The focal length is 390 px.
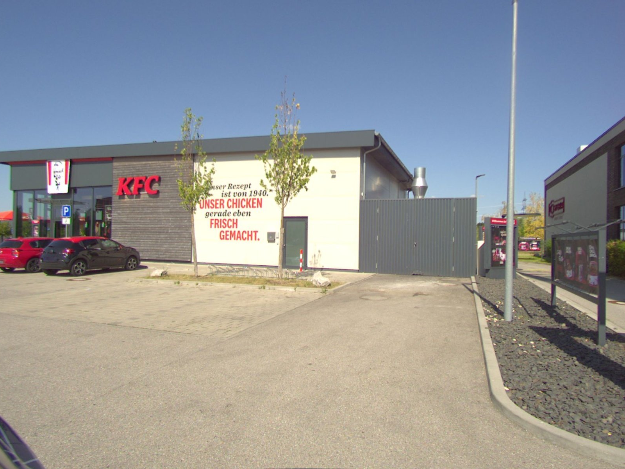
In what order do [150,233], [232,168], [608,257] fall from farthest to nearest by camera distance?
[150,233] > [232,168] > [608,257]

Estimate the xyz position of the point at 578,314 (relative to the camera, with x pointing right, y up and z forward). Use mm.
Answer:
(4974, -1460, 7343)

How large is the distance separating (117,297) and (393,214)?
34.5 ft

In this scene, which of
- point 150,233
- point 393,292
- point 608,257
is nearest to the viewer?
point 608,257

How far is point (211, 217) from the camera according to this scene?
19.1 metres

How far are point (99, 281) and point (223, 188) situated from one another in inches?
289

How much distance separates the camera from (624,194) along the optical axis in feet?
60.6

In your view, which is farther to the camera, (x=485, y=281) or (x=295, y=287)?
(x=485, y=281)

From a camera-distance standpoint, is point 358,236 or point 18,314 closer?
point 18,314

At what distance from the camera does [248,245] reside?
18.3m

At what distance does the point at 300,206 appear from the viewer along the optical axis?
1738 centimetres

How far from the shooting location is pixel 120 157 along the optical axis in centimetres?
2120

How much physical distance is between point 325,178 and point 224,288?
7.43m

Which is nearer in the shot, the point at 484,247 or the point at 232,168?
the point at 484,247

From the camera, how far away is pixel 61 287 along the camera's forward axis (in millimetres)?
11841

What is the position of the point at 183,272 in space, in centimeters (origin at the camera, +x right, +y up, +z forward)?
(-519, -149, 1556)

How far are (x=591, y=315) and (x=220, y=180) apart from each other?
15646 mm

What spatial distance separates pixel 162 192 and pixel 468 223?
48.4 feet

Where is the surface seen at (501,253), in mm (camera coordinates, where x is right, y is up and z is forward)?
(7039, -676, 14591)

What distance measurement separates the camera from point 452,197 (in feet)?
49.7

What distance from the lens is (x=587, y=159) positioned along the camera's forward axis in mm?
23807

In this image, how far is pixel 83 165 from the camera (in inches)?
877

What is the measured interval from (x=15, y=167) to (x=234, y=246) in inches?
660
